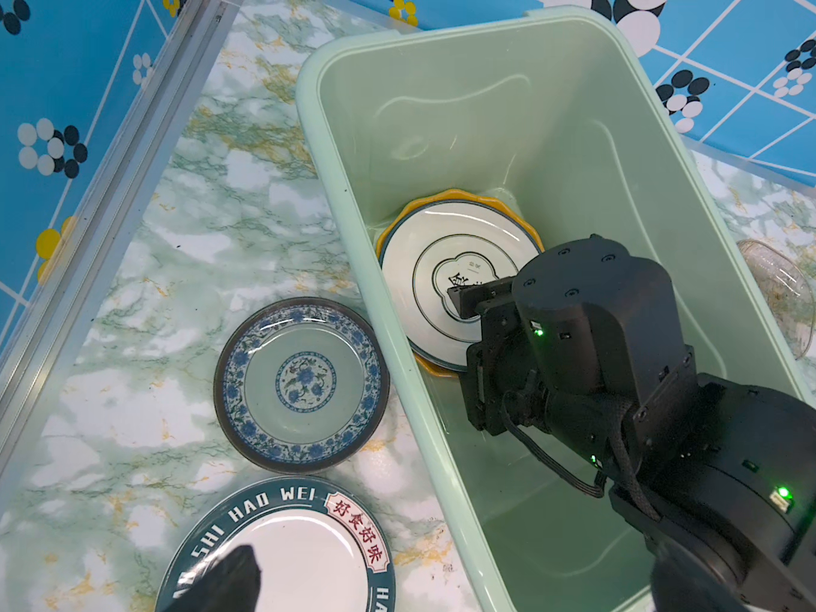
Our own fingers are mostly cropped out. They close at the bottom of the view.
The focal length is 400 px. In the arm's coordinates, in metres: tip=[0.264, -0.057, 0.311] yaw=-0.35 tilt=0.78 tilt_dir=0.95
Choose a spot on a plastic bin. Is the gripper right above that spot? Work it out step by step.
Plastic bin: at (537, 112)
Where the gripper would land: (365, 489)
Gap right in the image ~ 0.131 m
Gap up in the image ~ 0.310 m
Image right, in the arm's axes = (cos(yaw), sin(yaw)) = (cos(-0.35), sin(-0.35)) = (0.939, -0.343)
Image up, in the arm's axes = (-sin(yaw), cos(yaw)) = (0.343, 0.939)
Move = gap right * image right + gap up * image up = 0.131 * (0.939, -0.343) + 0.310 * (0.343, 0.939) = (0.229, 0.246) m
New position = tip + move = (0.264, -0.057) + (0.229, 0.246) = (0.493, 0.189) m
Distance to move = sqrt(0.229**2 + 0.246**2) = 0.336 m
Lined up (within 0.02 m)? 0.336 >= 0.02, so no
